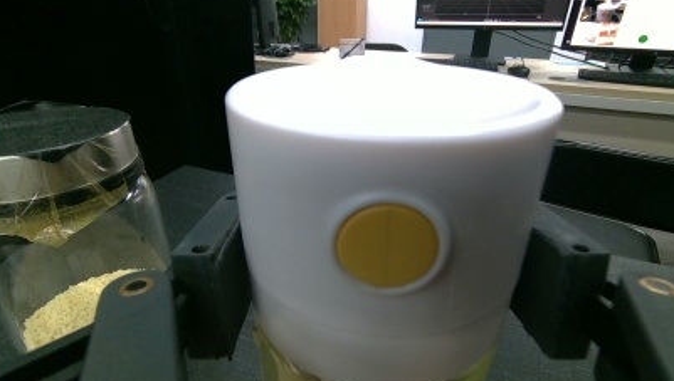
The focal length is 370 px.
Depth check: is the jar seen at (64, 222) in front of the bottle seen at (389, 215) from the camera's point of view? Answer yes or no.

No.

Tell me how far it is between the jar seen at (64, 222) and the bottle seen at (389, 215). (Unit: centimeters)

Around 10.6 centimeters.

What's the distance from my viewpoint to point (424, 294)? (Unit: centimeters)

Around 6.0 centimeters.

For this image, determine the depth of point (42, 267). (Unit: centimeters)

Around 11.3 centimeters.

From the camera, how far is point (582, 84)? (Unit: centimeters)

Around 120.9 centimeters.

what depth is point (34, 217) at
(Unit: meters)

Around 0.106 meters.

